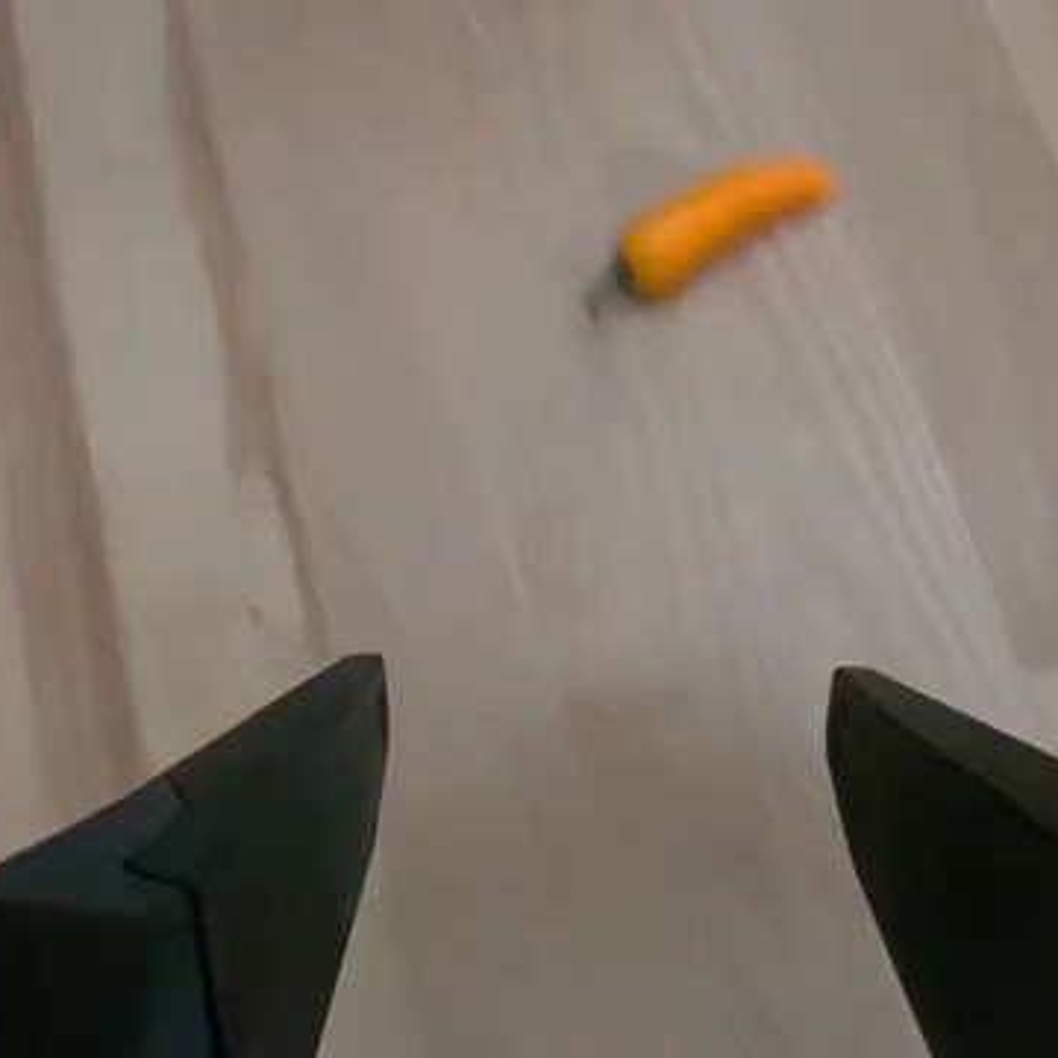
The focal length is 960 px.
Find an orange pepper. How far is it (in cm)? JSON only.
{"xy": [715, 224], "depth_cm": 20.7}
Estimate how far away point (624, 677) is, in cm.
20.0
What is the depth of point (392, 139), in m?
0.234
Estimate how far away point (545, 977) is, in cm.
19.1
